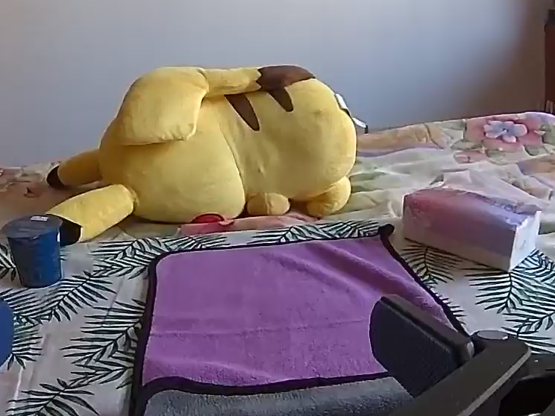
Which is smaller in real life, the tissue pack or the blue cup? The blue cup
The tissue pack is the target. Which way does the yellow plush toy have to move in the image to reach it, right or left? Right
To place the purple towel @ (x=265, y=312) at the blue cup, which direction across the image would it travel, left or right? Left
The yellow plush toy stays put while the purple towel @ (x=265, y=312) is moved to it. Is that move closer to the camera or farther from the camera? Farther
